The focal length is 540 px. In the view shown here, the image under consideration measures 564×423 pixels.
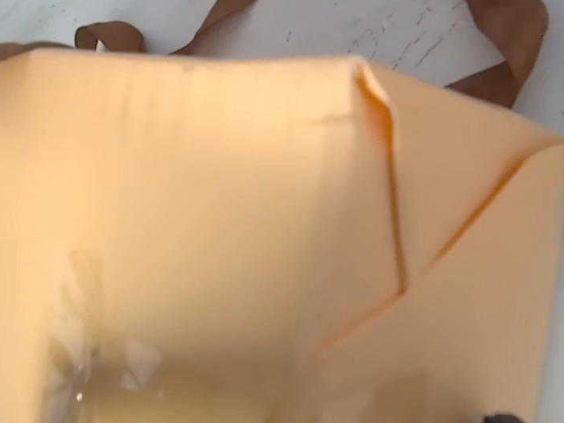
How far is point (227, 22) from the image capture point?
26.5cm

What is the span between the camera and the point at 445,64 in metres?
0.201

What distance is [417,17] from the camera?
0.207 metres

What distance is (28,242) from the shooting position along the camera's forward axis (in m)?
0.116

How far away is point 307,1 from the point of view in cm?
23.6

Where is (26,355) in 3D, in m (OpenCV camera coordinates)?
(-0.056, 0.029, 0.115)

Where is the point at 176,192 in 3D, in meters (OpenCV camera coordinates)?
(-0.018, -0.003, 0.089)

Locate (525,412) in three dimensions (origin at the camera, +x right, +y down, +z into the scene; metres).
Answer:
(0.062, 0.047, 0.153)

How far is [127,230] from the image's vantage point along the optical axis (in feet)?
0.314

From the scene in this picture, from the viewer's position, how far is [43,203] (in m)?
0.112

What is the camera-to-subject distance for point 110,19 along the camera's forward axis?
324 millimetres

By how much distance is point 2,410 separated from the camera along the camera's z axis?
12.1cm
